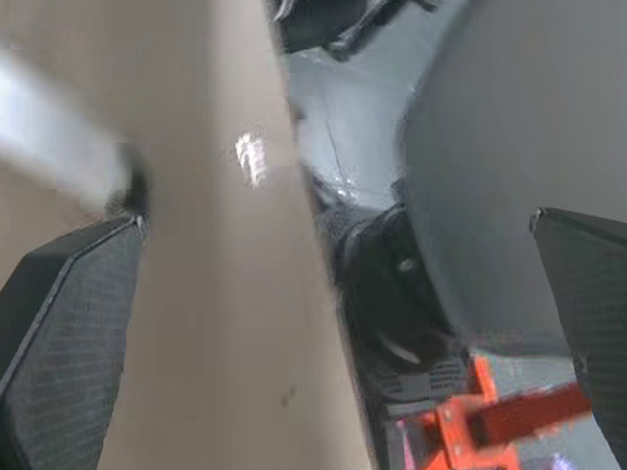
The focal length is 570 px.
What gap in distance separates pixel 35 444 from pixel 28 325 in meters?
0.013

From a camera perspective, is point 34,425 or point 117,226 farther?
point 117,226

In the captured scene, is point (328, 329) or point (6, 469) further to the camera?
point (328, 329)

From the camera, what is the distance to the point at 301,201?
245 millimetres

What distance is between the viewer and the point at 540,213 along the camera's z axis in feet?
0.355

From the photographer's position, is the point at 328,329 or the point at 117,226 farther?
the point at 328,329

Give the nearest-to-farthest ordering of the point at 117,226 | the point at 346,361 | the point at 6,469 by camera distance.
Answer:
the point at 6,469, the point at 117,226, the point at 346,361

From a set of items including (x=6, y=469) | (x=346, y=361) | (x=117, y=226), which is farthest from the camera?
(x=346, y=361)

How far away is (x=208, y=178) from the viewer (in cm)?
22.6

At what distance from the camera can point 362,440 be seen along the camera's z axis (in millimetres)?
196

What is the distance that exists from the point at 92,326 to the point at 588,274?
0.073 metres

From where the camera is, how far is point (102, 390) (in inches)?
3.23

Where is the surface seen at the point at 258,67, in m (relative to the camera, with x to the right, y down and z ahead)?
(-0.027, -0.083, 0.278)

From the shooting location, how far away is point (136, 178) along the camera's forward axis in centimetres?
20.2

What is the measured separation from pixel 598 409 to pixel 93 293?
7.5cm

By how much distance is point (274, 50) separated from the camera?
0.955 ft

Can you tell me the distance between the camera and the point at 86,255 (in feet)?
0.248

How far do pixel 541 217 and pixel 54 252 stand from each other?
0.271 feet

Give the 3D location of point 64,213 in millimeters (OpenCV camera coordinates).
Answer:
(-78, -7, 176)

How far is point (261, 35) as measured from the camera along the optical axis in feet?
0.960

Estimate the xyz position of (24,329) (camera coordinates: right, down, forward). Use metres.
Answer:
(-0.032, 0.010, 0.062)

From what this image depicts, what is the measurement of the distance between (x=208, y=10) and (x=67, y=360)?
0.247m

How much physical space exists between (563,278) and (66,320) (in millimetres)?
77
